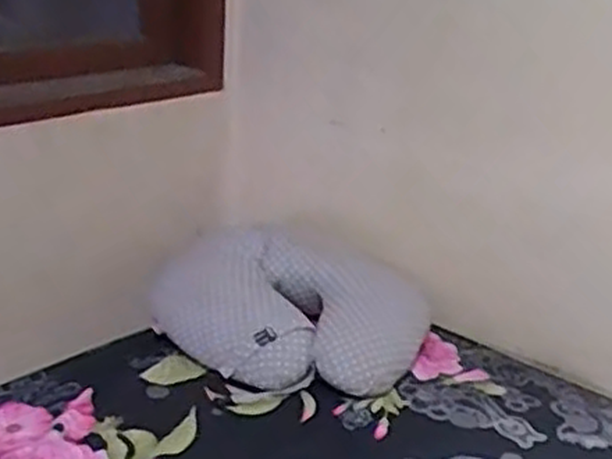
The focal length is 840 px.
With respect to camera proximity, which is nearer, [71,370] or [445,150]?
[71,370]

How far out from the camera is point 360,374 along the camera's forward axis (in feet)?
4.526

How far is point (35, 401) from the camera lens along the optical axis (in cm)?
132.6

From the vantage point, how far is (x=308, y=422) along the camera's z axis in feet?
4.290

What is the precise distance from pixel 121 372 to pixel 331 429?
0.362 m

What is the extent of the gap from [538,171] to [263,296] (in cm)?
59.0

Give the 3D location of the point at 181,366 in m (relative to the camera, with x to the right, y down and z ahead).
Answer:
(-0.206, 0.228, 1.406)

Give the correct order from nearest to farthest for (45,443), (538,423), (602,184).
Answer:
(45,443), (538,423), (602,184)

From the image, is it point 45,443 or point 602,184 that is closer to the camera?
point 45,443

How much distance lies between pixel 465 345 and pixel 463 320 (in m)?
0.048

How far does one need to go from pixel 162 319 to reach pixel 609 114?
87.9cm

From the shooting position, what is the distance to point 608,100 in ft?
4.891

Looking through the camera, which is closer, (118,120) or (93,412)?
(93,412)

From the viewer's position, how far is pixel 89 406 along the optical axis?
1.313 metres

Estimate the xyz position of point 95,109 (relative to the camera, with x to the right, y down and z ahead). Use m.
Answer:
(-0.377, -0.216, 1.523)

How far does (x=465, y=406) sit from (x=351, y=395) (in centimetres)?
19.3

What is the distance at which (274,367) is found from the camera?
53.72 inches

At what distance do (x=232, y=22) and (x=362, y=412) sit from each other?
2.835ft

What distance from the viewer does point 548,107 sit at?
1.547 meters

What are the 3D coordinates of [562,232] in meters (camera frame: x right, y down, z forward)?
(0.494, 0.007, 1.595)

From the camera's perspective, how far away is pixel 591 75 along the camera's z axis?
1517 mm

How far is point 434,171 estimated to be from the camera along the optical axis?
1660 millimetres

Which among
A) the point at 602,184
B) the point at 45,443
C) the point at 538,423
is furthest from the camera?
the point at 602,184
